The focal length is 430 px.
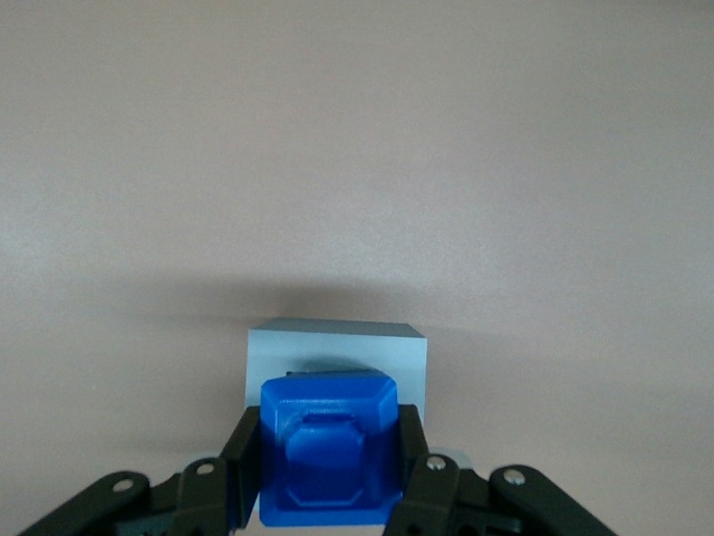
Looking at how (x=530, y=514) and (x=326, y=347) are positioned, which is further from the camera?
(x=326, y=347)

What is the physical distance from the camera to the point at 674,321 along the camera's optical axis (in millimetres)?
304

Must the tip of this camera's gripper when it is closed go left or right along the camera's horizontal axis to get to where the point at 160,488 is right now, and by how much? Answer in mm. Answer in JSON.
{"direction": "left", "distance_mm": 41}

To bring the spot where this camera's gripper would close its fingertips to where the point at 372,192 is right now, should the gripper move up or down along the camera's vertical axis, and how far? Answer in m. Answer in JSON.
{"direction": "up", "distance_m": 0.107}

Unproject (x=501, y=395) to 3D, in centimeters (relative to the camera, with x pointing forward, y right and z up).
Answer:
(29.9, 9.7, -8.9)

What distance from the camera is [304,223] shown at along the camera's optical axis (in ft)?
0.983

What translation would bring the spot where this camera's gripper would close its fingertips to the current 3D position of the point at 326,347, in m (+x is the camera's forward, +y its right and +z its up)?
(0.068, -0.009, 0.012)

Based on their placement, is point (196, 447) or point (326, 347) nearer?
point (326, 347)

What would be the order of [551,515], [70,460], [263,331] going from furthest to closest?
[70,460]
[263,331]
[551,515]

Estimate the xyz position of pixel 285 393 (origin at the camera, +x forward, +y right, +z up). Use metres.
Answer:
(0.140, -0.025, -0.041)

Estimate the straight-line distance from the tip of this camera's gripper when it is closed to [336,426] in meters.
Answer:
0.022

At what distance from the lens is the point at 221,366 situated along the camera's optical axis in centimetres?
29.5

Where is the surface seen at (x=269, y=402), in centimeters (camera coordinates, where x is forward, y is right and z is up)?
(13.8, -3.0, -4.3)

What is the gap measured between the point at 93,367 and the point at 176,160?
0.154 metres

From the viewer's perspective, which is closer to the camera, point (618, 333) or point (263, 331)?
point (263, 331)

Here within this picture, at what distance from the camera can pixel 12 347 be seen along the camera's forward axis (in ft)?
0.955

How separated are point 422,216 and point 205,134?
16.2 cm

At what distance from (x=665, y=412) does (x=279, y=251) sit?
0.968ft

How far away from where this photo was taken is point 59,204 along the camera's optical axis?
296mm

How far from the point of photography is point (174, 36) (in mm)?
302

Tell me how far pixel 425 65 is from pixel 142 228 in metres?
0.230

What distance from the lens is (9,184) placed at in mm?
295

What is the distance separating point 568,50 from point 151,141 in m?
0.305

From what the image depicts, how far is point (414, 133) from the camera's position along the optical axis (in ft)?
0.997

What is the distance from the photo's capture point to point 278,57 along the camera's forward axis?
30.3cm

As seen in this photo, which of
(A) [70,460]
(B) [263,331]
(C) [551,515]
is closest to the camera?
(C) [551,515]

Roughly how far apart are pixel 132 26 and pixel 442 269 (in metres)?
0.278
